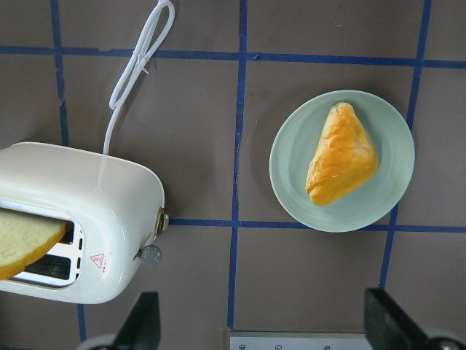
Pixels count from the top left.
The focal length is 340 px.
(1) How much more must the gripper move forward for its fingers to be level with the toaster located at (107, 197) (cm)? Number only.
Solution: 20.0
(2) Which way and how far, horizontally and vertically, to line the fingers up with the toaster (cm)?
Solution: left 14.8, then up 1.7
